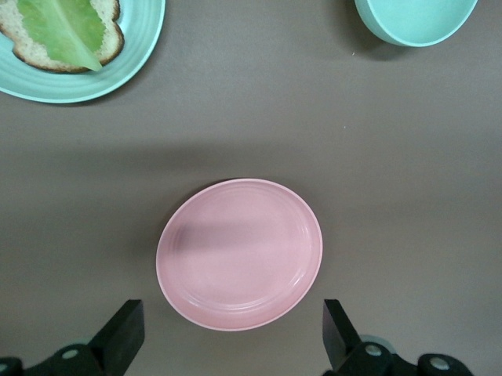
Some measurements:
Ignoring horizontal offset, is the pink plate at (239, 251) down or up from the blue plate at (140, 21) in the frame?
Down
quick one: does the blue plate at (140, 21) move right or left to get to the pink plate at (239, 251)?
Right
